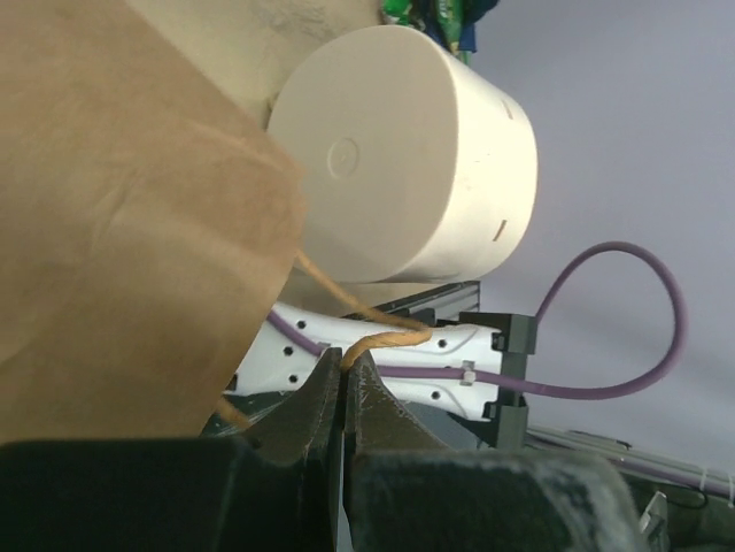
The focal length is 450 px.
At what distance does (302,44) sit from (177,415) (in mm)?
489

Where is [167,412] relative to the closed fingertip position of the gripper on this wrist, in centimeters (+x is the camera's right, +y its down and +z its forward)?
(-6.9, 2.4, 1.7)

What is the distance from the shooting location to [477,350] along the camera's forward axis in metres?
0.304

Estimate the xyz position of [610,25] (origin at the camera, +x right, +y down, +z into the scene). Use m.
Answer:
(0.395, -0.423, 0.736)

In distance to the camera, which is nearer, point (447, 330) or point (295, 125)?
point (447, 330)

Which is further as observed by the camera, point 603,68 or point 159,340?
point 603,68

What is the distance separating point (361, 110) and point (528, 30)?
608 mm

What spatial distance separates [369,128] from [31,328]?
0.296m

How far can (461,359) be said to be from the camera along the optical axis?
30.3 centimetres

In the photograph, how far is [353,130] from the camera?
15.42 inches

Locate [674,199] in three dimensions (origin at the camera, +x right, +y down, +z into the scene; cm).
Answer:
(48.6, -13.0, 71.2)

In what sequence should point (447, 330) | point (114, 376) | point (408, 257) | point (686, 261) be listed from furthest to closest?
1. point (686, 261)
2. point (408, 257)
3. point (447, 330)
4. point (114, 376)

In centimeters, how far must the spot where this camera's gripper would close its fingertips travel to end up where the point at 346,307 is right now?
47.8

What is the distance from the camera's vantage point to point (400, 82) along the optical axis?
14.18 inches

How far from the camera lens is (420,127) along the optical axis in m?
0.350

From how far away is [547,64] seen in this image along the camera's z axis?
80.3 cm

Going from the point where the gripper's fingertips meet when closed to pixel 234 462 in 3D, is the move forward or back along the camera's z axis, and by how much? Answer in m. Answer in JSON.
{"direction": "back", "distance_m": 0.114}

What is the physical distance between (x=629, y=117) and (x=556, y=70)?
0.156 metres

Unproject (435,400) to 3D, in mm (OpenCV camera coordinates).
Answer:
(42, 82, 303)

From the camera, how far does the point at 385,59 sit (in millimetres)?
369

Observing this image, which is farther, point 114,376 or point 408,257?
point 408,257

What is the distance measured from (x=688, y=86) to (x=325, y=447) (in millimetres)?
853

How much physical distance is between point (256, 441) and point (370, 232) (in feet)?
1.057

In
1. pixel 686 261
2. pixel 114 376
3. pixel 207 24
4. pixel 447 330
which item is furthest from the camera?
pixel 686 261

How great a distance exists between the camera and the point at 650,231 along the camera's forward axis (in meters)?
0.740

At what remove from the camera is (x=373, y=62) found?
37.6 centimetres

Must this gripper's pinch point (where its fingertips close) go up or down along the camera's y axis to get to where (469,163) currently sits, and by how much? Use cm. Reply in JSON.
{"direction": "up", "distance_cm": 11.5}
